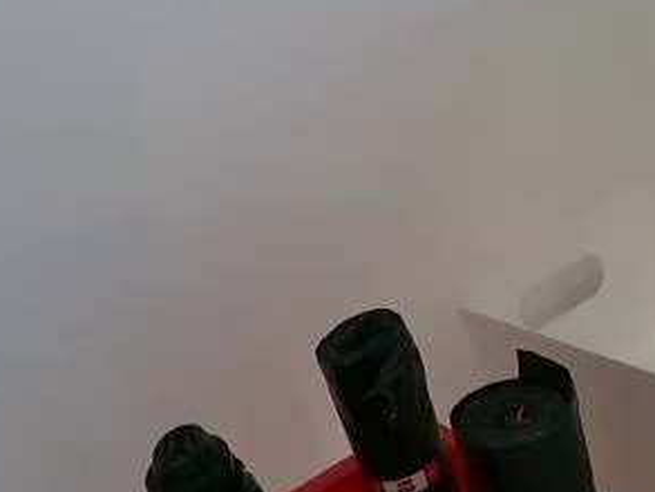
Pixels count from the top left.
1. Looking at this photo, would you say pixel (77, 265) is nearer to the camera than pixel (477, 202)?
yep
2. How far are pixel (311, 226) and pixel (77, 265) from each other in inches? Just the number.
6
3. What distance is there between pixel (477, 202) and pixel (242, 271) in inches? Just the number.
7
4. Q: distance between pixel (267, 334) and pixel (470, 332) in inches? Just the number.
5
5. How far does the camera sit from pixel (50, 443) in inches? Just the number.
20
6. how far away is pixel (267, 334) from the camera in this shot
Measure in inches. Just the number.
22
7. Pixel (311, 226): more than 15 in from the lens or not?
yep
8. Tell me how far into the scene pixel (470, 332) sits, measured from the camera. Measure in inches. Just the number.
20
